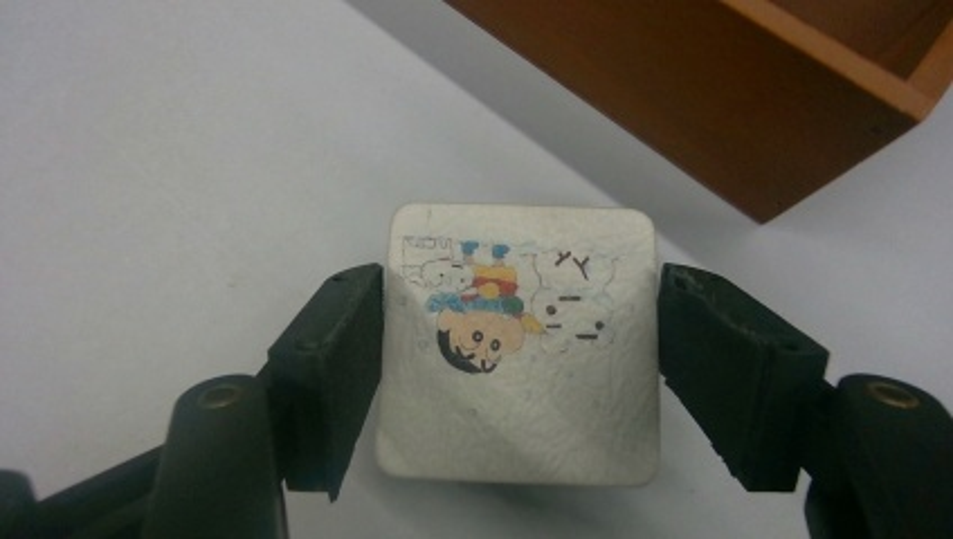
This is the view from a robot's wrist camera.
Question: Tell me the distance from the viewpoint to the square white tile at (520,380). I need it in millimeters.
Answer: Estimated at 84 millimeters.

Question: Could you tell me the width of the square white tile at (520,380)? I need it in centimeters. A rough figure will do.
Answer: About 5 centimeters across.

